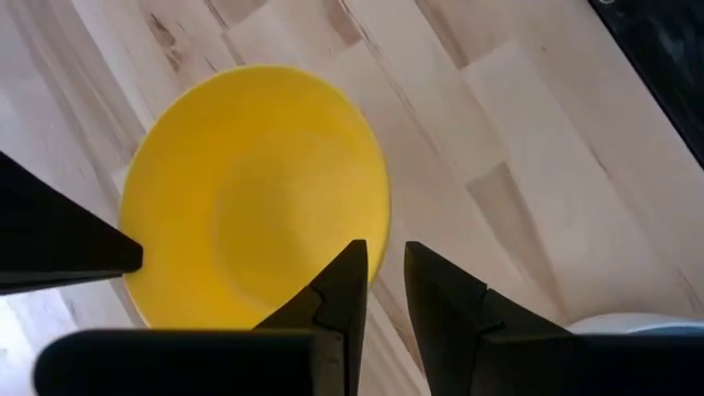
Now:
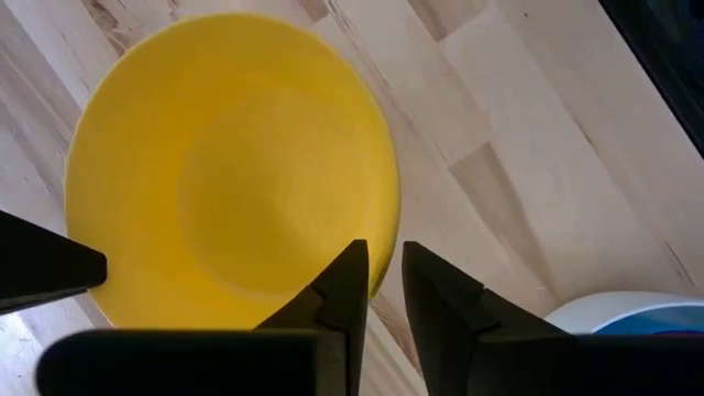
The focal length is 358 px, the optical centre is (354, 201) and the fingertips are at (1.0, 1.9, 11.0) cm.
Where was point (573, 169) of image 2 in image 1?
[586, 193]
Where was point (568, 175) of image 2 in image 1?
[580, 198]
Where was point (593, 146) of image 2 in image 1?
[606, 173]
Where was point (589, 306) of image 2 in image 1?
[597, 323]
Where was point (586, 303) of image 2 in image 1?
[595, 320]
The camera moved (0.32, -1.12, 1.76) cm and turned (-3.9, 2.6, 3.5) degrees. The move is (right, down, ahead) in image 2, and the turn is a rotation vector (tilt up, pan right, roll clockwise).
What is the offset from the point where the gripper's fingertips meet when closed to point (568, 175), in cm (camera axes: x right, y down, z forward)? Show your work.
Match in image 1: (580, 198)
Lens distortion: small
Corrected for the turn = (580, 198) rotated by (3.9, -2.6, -3.5) degrees = (557, 161)
Parallax in y = 161 − 175 = -14 px
Pixels from centre = 161 − 201 = -40 px
Depth = (focal length × move down − pixels from centre × move ahead) ÷ parallax = (358 × (-1.12) − (-40) × 1.76) ÷ (-14) = (-400.96 − (-70.4)) ÷ (-14) = -330.56 ÷ (-14) = 23.6 cm
Right of the camera = (x − centre x) × depth ÷ focal length = (568 − 354) × 23.6 ÷ 358 = 14.1 cm
Down from the camera = (y − centre y) × depth ÷ focal length = (175 − 201) × 23.6 ÷ 358 = -1.7 cm
From the fingertips = (right, down, depth) − fingertips = (14.1, -1.7, 23.6) − (1.0, 1.9, 11.0) = (13.1, -3.6, 12.6) cm
Between the fingers? no
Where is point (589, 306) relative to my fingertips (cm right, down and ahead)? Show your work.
Match in image 1: (597, 323)
Lens distortion: small
Corrected for the turn = (597, 323) rotated by (3.9, -2.6, -3.5) degrees = (576, 280)
Parallax in y = 280 − 306 = -26 px
Pixels from centre = 280 − 201 = 79 px
Depth = (focal length × move down − pixels from centre × move ahead) ÷ parallax = (358 × (-1.12) − 79 × 1.76) ÷ (-26) = (-400.96 − 139.04) ÷ (-26) = -540 ÷ (-26) = 20.8 cm
Right of the camera ≈ 13.8 cm
Down from the camera ≈ 6.2 cm
From the fingertips = (right, down, depth) − fingertips = (13.8, 6.2, 20.8) − (1.0, 1.9, 11.0) = (12.8, 4.3, 9.8) cm
Between the fingers? no
